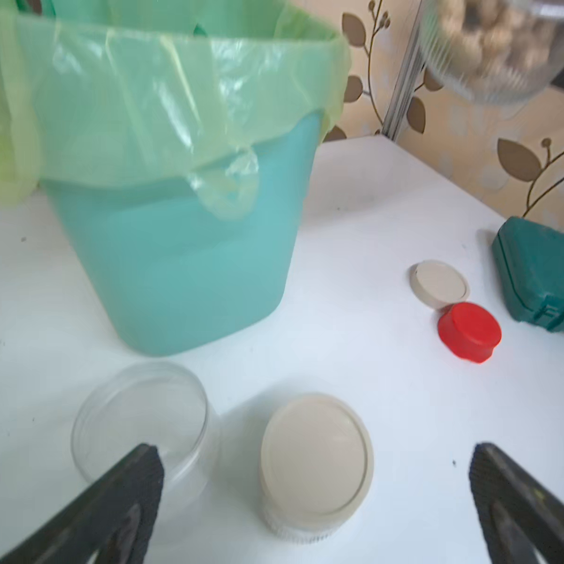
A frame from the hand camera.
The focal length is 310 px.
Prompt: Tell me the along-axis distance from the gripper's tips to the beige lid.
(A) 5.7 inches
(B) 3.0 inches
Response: B

